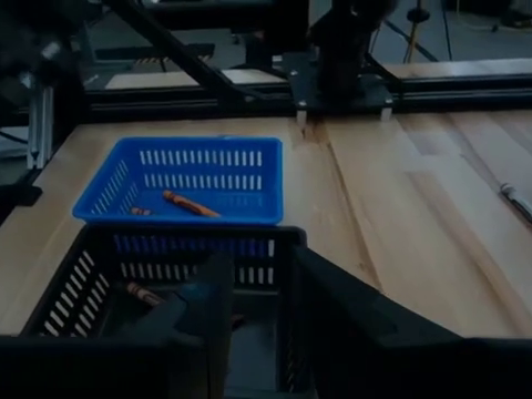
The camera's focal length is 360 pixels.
If the grey crayon near (530, 212) were moved farther out on its current side of the gripper, which way would it go in the image, right or left?
Answer:
Right
To bring the grey crayon near (530, 212) within the gripper's grasp, should the gripper travel toward the camera image's left side?
Answer:
No
